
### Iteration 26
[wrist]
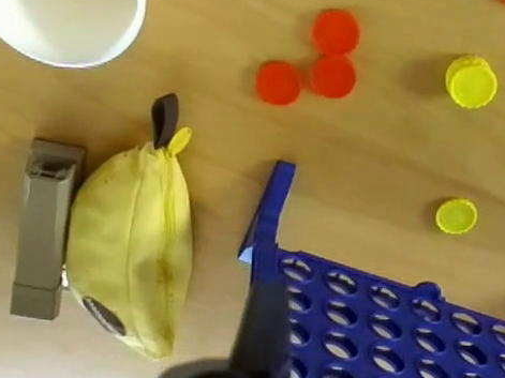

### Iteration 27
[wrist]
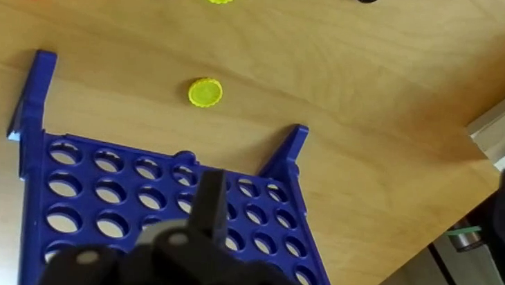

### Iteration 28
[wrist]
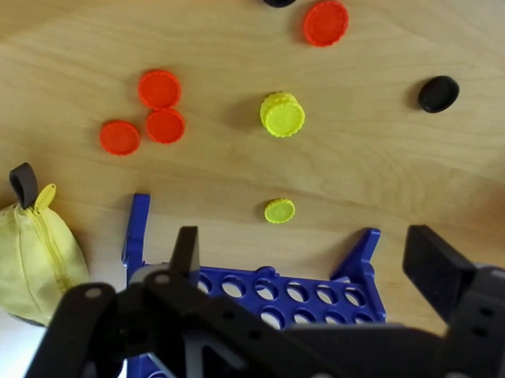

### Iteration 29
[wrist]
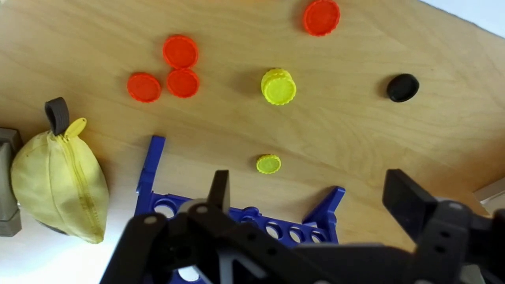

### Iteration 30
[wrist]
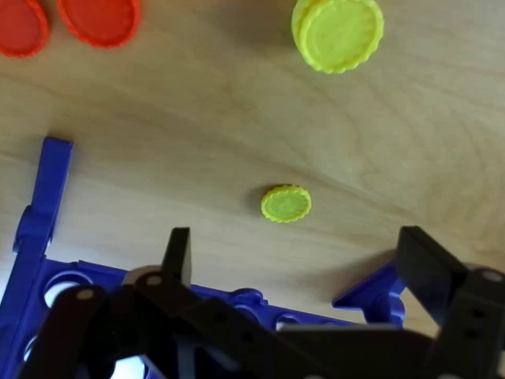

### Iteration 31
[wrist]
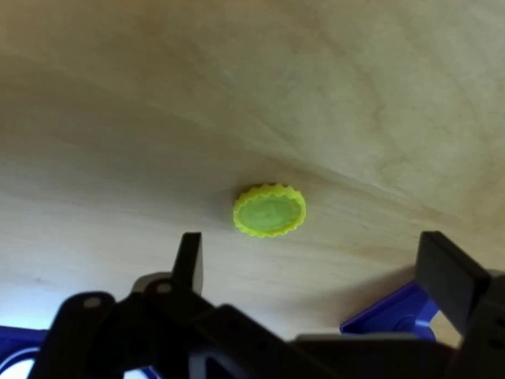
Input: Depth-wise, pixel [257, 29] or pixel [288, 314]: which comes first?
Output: pixel [257, 29]
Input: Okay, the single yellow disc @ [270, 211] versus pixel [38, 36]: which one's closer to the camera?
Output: pixel [38, 36]
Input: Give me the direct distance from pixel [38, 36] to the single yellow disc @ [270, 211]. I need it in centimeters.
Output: 10.6
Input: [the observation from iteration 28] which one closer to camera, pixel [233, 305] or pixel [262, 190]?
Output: pixel [233, 305]
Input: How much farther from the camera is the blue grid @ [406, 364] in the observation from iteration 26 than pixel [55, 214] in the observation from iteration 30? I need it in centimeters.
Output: 30.2
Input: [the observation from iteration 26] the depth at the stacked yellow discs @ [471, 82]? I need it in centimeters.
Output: 52.4
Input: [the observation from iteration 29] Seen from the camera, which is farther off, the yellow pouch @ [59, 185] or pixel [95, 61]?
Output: yellow pouch @ [59, 185]
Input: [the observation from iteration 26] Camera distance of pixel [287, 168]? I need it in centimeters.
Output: 59.5
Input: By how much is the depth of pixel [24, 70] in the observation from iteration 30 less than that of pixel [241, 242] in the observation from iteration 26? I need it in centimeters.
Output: 47.4
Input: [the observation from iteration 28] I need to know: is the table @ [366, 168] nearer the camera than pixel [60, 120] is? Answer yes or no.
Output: no
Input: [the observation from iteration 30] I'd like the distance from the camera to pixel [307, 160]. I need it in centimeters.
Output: 22.9
